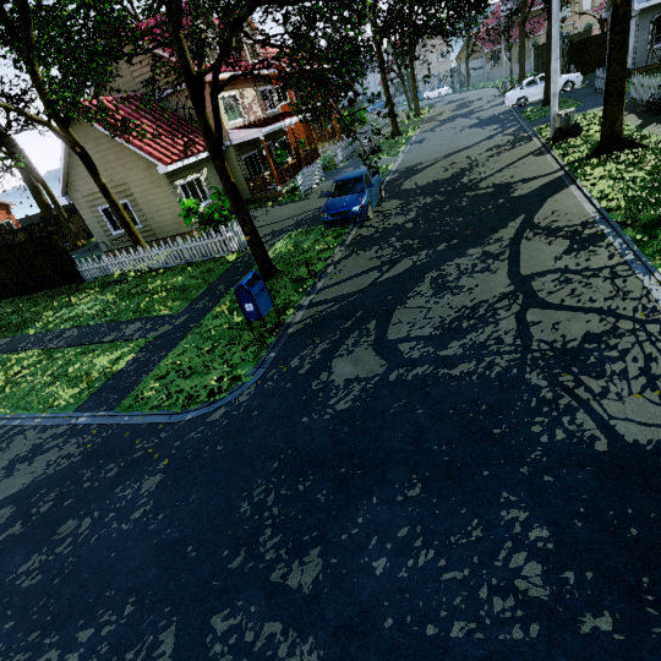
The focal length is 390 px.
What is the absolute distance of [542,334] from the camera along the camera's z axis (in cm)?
613

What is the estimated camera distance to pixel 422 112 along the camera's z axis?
144 feet

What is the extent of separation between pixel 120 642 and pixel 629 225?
36.5ft

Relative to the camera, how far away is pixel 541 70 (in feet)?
133

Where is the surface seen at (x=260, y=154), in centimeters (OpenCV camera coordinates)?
(-422, -1057, 2440)

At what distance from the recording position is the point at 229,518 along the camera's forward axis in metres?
4.85

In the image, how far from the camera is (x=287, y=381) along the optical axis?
23.3 feet

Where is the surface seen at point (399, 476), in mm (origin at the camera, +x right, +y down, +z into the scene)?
(844, 1780, 4643)

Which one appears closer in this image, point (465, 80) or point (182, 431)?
point (182, 431)

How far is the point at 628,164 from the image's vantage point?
11382 millimetres

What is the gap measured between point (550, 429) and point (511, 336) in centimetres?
208

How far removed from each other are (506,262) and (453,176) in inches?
361

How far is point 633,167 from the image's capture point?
11092mm

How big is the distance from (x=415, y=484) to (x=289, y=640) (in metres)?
2.01

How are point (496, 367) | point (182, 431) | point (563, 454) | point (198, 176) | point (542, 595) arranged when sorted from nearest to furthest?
point (542, 595) → point (563, 454) → point (496, 367) → point (182, 431) → point (198, 176)

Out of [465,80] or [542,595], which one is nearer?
[542,595]

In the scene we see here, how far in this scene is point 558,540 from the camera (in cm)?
352

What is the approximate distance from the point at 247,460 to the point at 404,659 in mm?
3225

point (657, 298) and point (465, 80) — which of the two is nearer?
point (657, 298)

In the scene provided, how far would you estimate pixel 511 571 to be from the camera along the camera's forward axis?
3.42 m

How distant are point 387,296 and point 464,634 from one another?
6.58 m

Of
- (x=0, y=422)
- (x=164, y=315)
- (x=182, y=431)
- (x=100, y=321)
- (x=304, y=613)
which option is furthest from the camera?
(x=100, y=321)

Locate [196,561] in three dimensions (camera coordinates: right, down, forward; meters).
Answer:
(-1.55, 2.69, 4.47)
